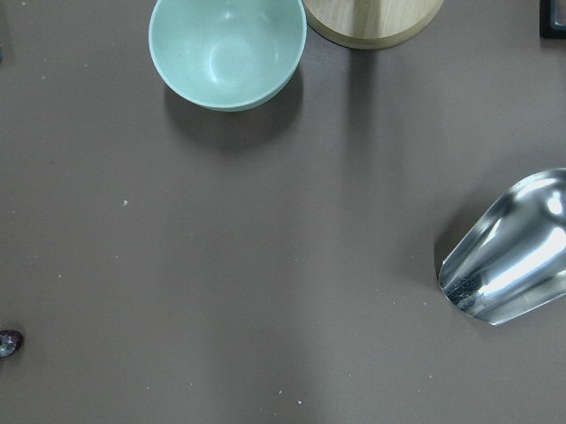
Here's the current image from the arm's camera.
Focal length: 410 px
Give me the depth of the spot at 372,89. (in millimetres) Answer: 387
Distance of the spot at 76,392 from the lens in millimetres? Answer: 383
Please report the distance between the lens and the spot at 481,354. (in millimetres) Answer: 359
